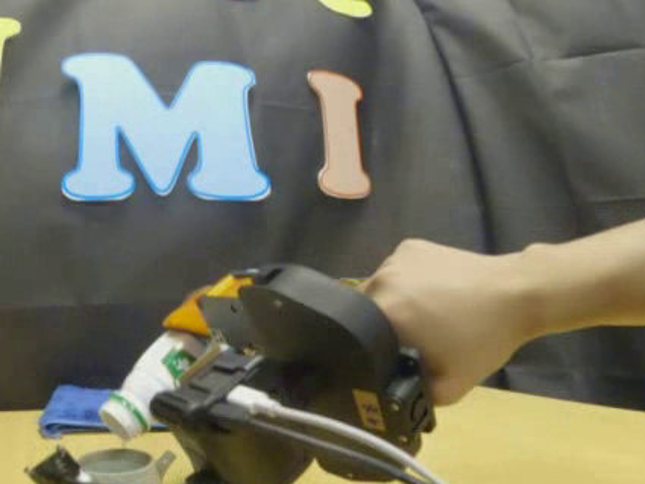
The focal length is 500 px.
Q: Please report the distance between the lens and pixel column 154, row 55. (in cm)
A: 86.4 cm
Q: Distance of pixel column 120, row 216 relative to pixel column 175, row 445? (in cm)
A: 43.9 cm
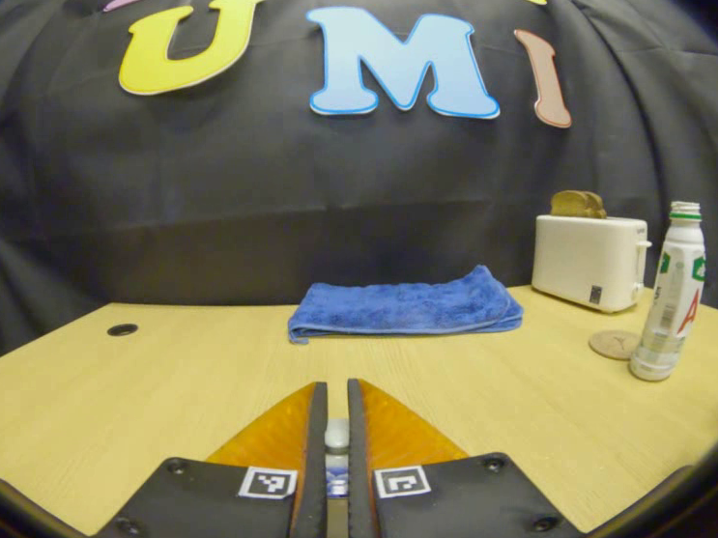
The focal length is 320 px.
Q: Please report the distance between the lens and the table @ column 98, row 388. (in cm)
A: 24.4 cm
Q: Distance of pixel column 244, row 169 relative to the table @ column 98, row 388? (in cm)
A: 46.6 cm
